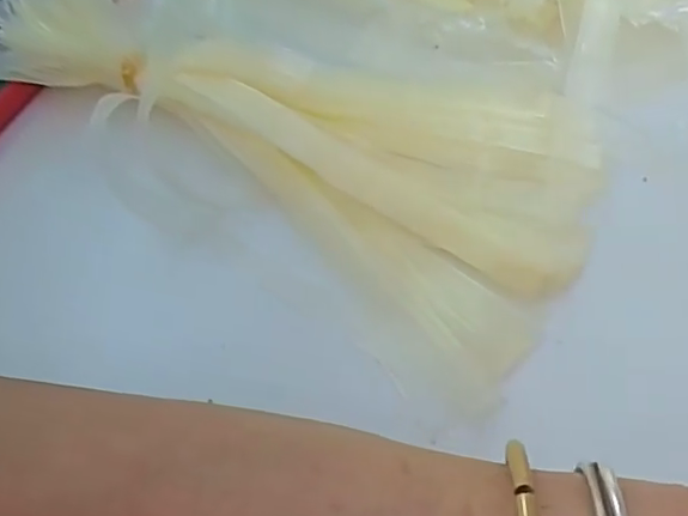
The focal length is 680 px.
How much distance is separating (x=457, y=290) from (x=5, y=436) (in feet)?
0.413

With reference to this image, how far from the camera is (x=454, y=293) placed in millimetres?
211

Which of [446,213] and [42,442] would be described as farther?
[446,213]

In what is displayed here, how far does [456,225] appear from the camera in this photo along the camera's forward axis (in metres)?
0.223

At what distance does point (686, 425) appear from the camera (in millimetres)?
189

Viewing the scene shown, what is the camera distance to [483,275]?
213 millimetres

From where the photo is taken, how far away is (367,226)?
0.228 meters

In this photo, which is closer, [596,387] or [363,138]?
[596,387]

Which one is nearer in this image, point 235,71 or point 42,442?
point 42,442

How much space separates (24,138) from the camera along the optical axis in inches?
10.58

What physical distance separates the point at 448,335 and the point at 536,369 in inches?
1.13

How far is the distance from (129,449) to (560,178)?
156 mm

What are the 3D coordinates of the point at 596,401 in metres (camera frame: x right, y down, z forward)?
(0.077, 0.043, 0.194)

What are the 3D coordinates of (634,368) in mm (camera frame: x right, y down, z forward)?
(90, 34, 198)

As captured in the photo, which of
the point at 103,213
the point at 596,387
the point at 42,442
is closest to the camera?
the point at 42,442

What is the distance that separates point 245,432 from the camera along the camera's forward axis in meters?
0.150

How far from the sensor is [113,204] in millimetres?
249

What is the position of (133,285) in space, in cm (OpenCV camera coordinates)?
(-7.0, 1.0, 24.5)

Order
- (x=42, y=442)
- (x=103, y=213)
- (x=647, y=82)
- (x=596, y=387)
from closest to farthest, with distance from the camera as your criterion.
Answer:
(x=42, y=442) < (x=596, y=387) < (x=647, y=82) < (x=103, y=213)

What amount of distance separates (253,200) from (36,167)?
0.251 ft

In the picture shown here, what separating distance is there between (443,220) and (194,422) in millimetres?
109

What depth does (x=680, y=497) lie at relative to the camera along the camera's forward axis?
5.23 inches

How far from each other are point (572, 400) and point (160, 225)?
0.491 feet
